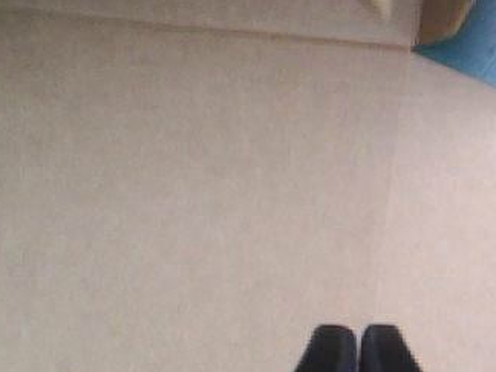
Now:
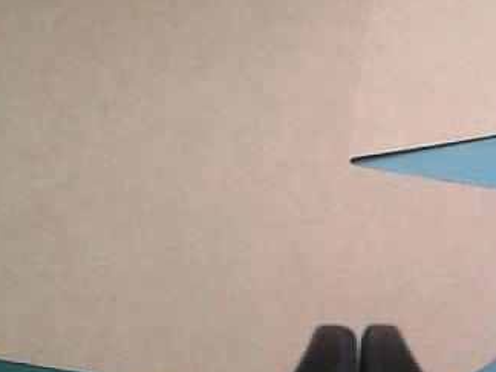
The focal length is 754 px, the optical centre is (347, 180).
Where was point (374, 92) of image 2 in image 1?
out of view
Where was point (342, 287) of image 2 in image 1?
out of view
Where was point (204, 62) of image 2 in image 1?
out of view
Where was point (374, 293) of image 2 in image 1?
out of view
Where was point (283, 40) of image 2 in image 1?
[275, 371]
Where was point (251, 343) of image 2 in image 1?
out of view
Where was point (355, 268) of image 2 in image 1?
out of view
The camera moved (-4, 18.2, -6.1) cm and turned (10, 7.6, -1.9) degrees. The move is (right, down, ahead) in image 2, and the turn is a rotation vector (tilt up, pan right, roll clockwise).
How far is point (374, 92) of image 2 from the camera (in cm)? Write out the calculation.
Same point in image 1: out of view, so can't triangulate
Estimated depth ≈ 32.3 cm
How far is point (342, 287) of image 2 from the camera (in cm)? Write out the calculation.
Same point in image 1: out of view, so can't triangulate
Estimated depth ≈ 30.6 cm
